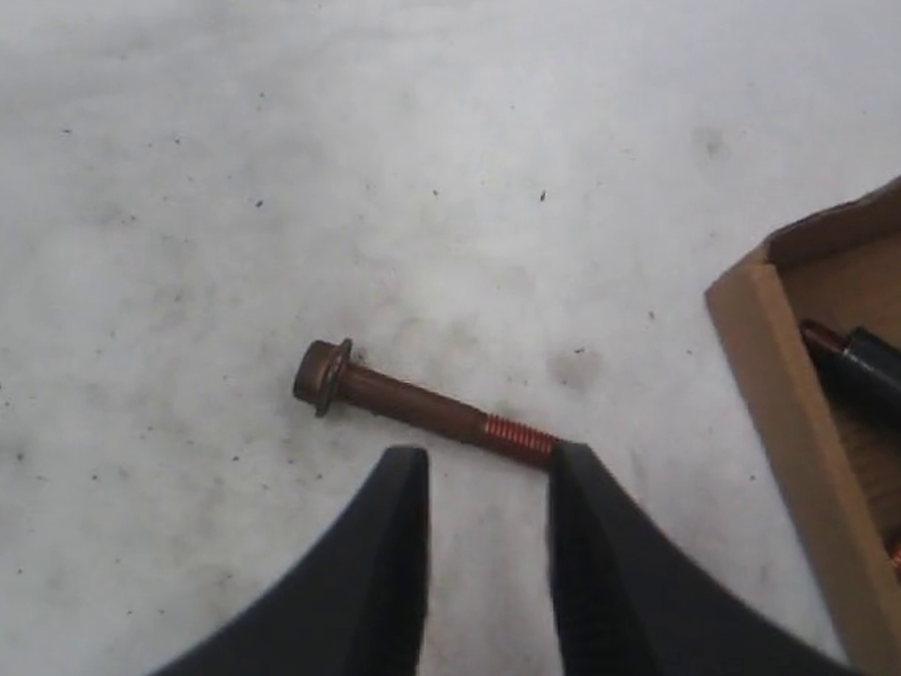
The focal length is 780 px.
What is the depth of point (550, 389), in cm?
20.3
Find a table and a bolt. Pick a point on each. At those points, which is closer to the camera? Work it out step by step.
Table: pixel (220, 129), depth: about 21.2 cm
Bolt: pixel (418, 407), depth: about 19.0 cm
Depths: 19.0 < 21.2
Closer: bolt
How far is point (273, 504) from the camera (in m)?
0.194
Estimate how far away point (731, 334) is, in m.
0.197
